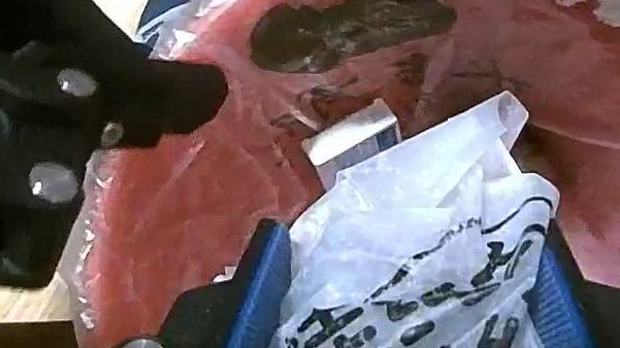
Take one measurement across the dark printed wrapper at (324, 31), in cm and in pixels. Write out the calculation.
Physical span ~ 10.5 cm
Endpoints: (251, 52), (439, 0)
Apparent span = sqrt((439 - 251)**2 + (52 - 0)**2) = 195 px
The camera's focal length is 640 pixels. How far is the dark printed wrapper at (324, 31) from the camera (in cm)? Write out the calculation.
Depth = focal length * physical span / apparent span = 640 * 10.5 / 195 = 34.5 cm
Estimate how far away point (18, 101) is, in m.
0.082
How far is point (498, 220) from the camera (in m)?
0.108
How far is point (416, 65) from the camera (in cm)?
40.3
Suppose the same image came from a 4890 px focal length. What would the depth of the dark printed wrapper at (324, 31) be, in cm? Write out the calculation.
Depth = focal length * physical span / apparent span = 4890 * 10.5 / 195 = 263.3 cm
